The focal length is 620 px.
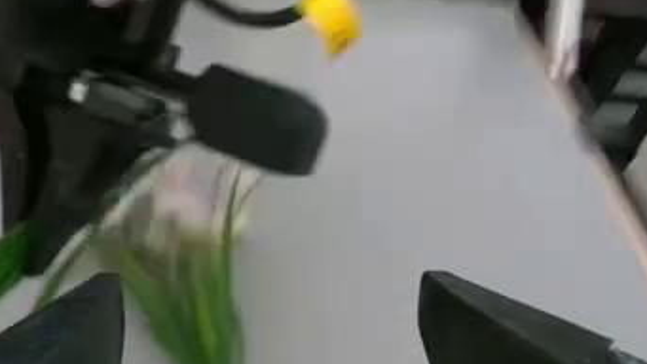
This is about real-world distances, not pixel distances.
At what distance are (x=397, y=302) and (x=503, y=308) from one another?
0.997 feet

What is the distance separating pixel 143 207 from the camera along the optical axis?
1.282ft

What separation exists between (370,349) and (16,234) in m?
0.217

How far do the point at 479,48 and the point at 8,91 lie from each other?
50.1cm

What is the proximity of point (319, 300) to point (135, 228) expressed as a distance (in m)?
0.123

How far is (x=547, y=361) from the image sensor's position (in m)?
0.076

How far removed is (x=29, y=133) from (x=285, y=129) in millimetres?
98

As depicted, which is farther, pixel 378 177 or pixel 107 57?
pixel 378 177

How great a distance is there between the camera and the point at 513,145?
530 millimetres

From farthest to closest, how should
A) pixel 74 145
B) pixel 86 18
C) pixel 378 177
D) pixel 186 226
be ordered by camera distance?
pixel 378 177 → pixel 186 226 → pixel 74 145 → pixel 86 18

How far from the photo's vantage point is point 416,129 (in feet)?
1.688

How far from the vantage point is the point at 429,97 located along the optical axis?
55.0 centimetres

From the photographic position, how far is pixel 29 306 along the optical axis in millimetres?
325

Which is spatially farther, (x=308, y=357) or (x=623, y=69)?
(x=623, y=69)

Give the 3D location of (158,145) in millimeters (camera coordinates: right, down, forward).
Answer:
(-60, -13, 216)

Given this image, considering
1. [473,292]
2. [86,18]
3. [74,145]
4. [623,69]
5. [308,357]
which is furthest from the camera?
[623,69]

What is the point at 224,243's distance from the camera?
384mm

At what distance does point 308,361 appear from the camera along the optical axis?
1.134ft

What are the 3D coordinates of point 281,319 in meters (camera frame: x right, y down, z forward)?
(-0.025, 0.081, 0.360)

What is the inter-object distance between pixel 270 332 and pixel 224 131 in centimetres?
19.1

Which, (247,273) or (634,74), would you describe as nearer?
(247,273)

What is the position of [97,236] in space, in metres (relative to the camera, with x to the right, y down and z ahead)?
(-0.141, 0.034, 0.366)

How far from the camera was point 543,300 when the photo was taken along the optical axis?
421 mm
